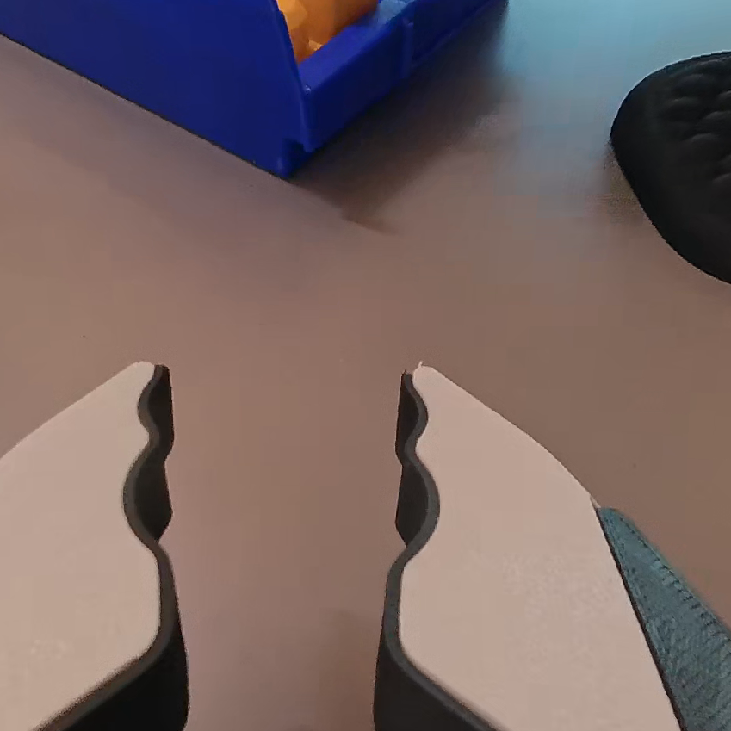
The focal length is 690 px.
What depth would a depth sensor at the camera report for point x=555, y=25? -> 37.7 centimeters
Say the depth of point x=414, y=173. -> 30.9 centimeters
I want to know how far point x=547, y=210 is from the camera. -> 29.8 centimeters
In terms of distance to the camera, which is greater: point x=96, y=64 or point x=475, y=406? -> point x=96, y=64
Say how far point x=414, y=173 is from point x=555, y=25. -> 13.2 centimeters
What distance is point x=438, y=480 from the camera at? -> 9.7 centimeters
Straight-line distance, point x=96, y=64 to point x=438, y=480? -> 31.1 centimeters
Checking: how far is point x=547, y=210 from point x=475, y=406? -> 20.2 centimeters
